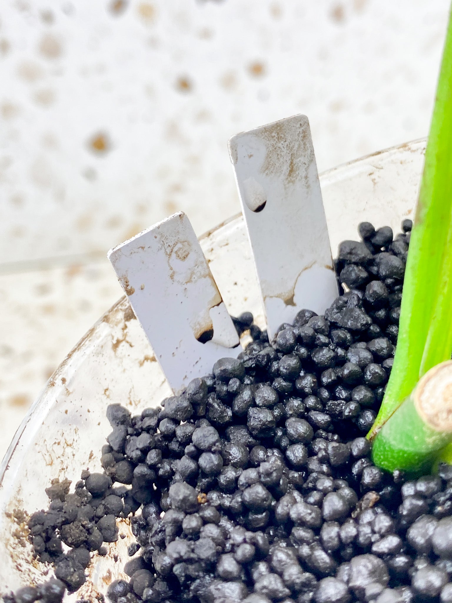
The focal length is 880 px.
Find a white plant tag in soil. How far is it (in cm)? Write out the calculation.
Pixel: (285, 218)
Edge pixels: (270, 124), (292, 319)
Apparent size = √((292 - 270)² + (319 - 124)²) = 196 px
Actual size ≈ 4.6 cm
Depth = focal length · actual size / apparent size = 880 · 4.6 / 196 = 20.7 cm
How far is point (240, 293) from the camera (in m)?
0.239
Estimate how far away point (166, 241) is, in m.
0.194
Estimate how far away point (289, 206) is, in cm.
20.6
